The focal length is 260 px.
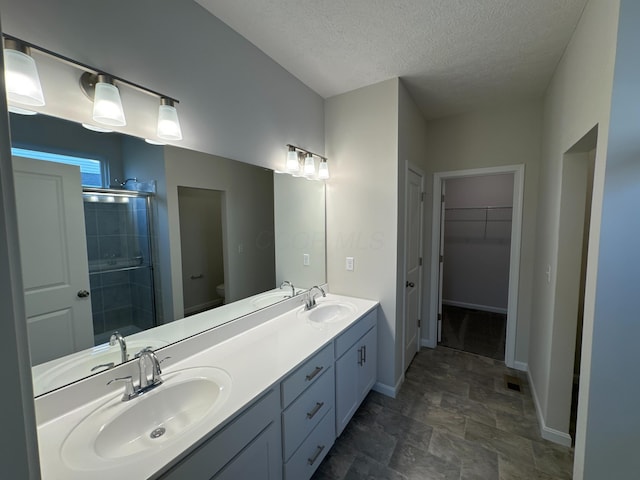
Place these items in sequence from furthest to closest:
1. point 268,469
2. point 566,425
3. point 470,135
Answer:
point 470,135
point 566,425
point 268,469

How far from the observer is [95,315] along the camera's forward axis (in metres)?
1.10

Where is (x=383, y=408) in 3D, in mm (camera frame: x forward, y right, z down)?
(2145, 522, 1386)

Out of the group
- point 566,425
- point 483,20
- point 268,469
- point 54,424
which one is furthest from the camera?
point 566,425

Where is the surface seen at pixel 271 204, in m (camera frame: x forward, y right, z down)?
(1.99, -0.37, -0.27)

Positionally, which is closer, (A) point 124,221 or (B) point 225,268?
(A) point 124,221

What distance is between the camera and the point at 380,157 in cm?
218

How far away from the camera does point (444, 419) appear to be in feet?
6.59

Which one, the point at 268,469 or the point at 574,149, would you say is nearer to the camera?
the point at 268,469

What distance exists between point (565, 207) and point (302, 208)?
1829 millimetres

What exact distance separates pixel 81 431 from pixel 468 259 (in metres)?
4.76

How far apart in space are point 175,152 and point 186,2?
30.1 inches

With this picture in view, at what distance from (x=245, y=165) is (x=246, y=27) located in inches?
31.6

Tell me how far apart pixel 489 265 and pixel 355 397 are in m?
3.38

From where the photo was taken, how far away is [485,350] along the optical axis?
300 cm

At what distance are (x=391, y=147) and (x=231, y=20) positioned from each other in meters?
1.36

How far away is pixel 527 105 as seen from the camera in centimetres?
249

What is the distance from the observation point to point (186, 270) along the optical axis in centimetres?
145

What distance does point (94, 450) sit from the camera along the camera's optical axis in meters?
0.85

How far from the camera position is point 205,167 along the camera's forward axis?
1.50 m

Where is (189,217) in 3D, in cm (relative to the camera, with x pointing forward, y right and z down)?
(144, -72, -12)

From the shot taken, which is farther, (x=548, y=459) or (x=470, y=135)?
(x=470, y=135)

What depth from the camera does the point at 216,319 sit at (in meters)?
1.55
